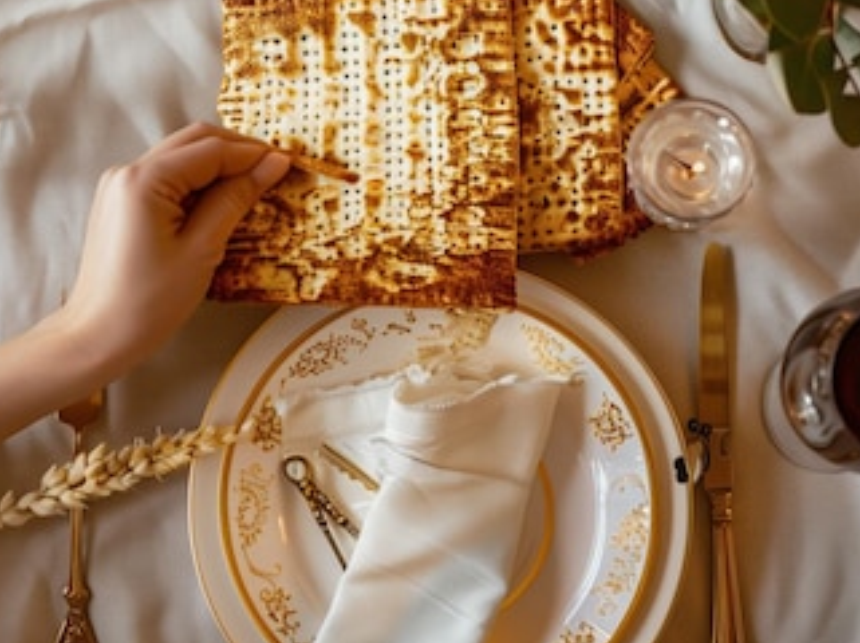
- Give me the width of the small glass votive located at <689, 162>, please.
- about 66 millimetres
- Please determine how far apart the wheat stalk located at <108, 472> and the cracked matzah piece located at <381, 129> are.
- about 214 millimetres
